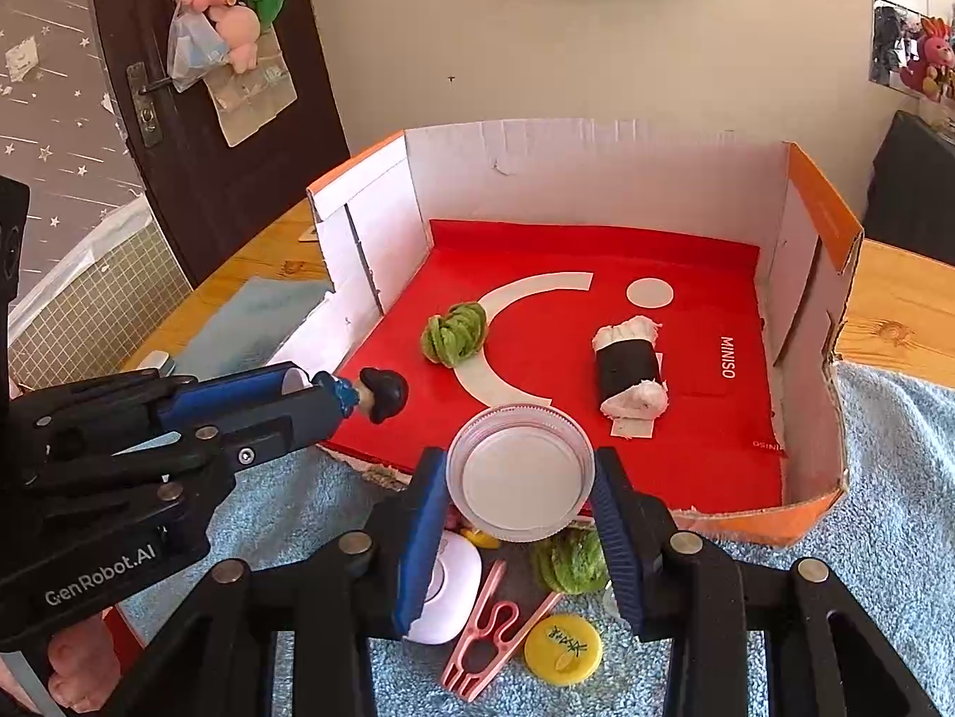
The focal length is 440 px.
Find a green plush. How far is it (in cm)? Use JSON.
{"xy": [455, 335], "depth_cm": 24.5}
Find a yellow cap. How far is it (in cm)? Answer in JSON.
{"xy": [565, 645], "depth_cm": 13.6}
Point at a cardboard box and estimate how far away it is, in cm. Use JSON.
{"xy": [514, 178], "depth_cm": 30.8}
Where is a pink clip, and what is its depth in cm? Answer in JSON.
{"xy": [463, 684], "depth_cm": 12.9}
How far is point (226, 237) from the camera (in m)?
1.139
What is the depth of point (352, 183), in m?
0.252
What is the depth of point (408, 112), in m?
1.332
